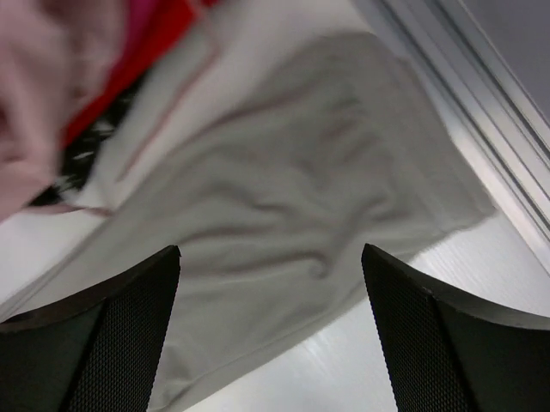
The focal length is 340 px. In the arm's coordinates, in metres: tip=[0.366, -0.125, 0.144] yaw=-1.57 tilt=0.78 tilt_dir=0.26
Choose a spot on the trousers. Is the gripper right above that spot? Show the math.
Trousers: at (284, 215)
Where the gripper would land: (308, 214)
Gap right in the image ≈ -0.020 m
Gap up in the image ≈ -0.001 m
Image right, in the arm's axes = (cos(yaw), sin(yaw)) = (cos(-1.57), sin(-1.57)) = (0.001, -1.000)
Image up, in the arm's axes = (-sin(yaw), cos(yaw)) = (1.000, 0.001)
Move = gap right * image right + gap up * image up = -0.020 * (0.001, -1.000) + (-0.001) * (1.000, 0.001) = (-0.001, 0.020) m
Target = tip + move = (0.366, -0.125) + (-0.001, 0.020) = (0.365, -0.105) m
Distance to move = sqrt((-0.001)^2 + 0.020^2) = 0.02002 m
Lined up (within 0.02 m)? 0.02002 >= 0.02, so no
